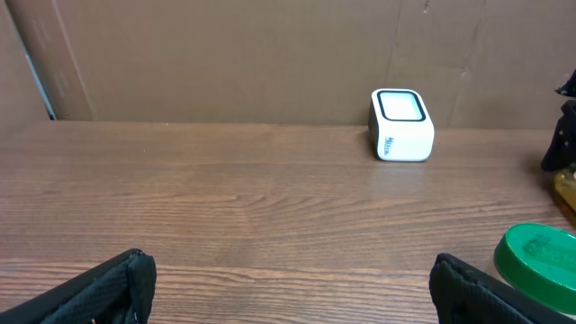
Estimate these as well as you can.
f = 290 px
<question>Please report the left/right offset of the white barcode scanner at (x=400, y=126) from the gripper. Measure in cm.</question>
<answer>Right by 18.1 centimetres</answer>
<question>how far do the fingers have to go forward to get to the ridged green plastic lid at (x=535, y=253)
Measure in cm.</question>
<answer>9.2 centimetres</answer>
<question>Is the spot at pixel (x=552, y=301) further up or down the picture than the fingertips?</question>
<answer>Down</answer>
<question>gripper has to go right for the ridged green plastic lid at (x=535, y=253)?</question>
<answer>Yes</answer>
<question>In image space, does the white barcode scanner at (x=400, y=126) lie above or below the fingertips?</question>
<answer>Above</answer>
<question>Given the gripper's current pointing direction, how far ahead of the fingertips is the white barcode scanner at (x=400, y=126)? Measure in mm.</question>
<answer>379 millimetres</answer>
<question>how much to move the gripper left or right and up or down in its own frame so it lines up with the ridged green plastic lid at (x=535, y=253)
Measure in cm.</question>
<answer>Right by 18.2 centimetres and down by 8.1 centimetres</answer>
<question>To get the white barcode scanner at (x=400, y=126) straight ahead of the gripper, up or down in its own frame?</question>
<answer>Down</answer>
